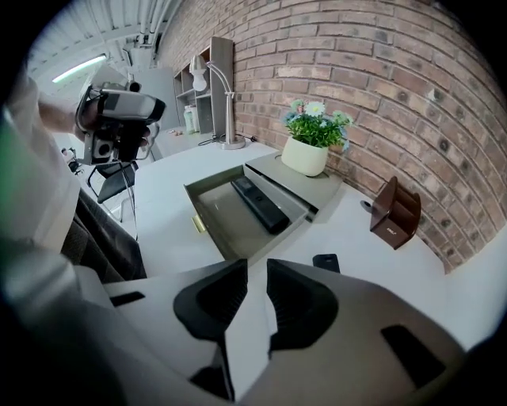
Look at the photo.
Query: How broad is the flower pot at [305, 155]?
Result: 7.3 centimeters
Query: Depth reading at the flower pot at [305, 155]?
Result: 27.6 centimeters
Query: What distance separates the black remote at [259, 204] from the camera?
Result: 25.3 centimeters
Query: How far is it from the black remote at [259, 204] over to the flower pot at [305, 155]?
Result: 17.0 centimeters
